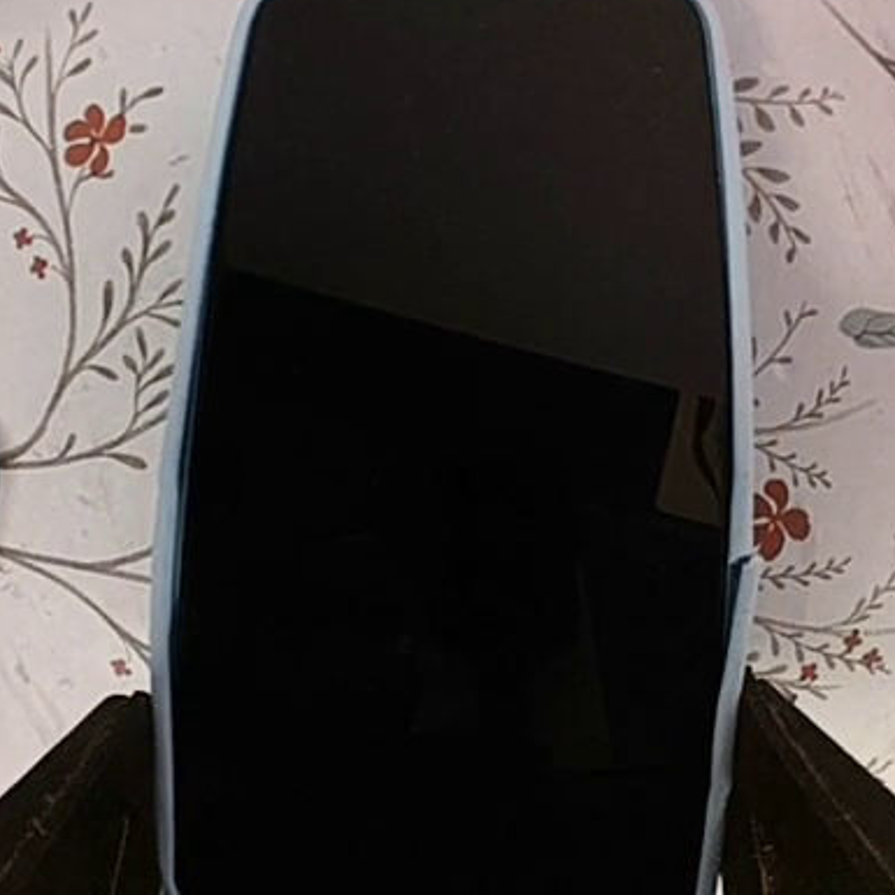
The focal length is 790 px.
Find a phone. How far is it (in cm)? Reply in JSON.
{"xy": [452, 626], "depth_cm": 9.2}
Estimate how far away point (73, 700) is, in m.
0.135
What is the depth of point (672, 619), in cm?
9.0
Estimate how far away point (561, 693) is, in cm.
8.9
